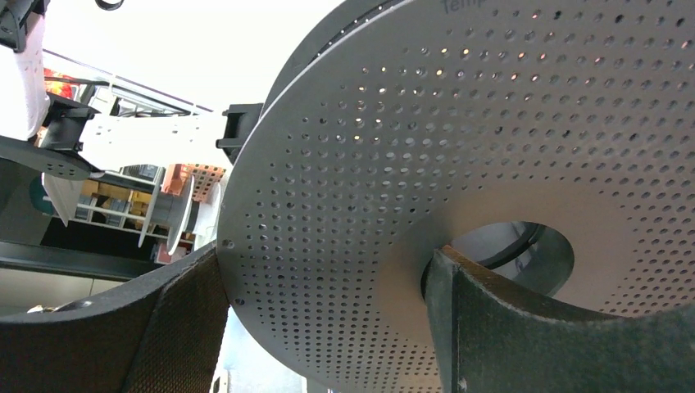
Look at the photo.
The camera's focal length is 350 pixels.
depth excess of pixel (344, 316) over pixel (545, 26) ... 0.047m.
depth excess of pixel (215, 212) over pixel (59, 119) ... 0.361m.
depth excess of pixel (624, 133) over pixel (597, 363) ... 0.047m.
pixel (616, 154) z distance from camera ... 0.098m.
